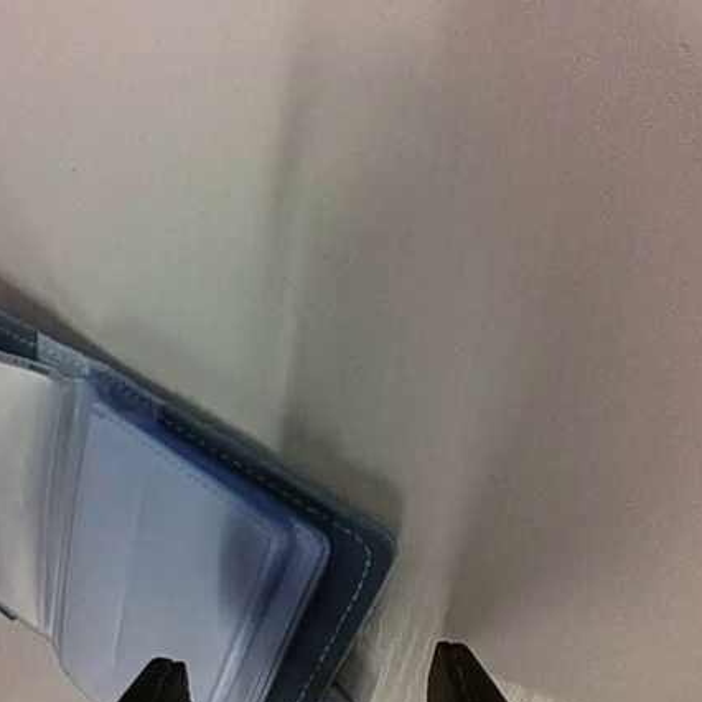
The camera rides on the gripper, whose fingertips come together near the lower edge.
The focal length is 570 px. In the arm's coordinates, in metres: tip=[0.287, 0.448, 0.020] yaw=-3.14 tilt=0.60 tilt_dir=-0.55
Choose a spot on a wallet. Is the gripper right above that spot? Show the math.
Wallet: at (121, 523)
Where the gripper would land: (330, 646)
Error right in the picture ~ -0.051 m
Error up in the picture ~ 0.019 m
Picture right, in the arm's axes = (cos(yaw), sin(yaw)) = (cos(-3.14), sin(-3.14)) = (-1.000, -0.002)
Picture up, in the arm's axes = (-sin(yaw), cos(yaw)) = (0.002, -1.000)
Move = error right * picture right + error up * picture up = -0.051 * (-1.000, -0.002) + 0.019 * (0.002, -1.000) = (0.051, -0.019) m
Goal = tip + move = (0.287, 0.448) + (0.051, -0.019) = (0.338, 0.429) m
Length of the move = sqrt(0.051**2 + (-0.019)**2) = 0.054 m
Lined up (within 0.02 m)? 0.054 >= 0.02, so no
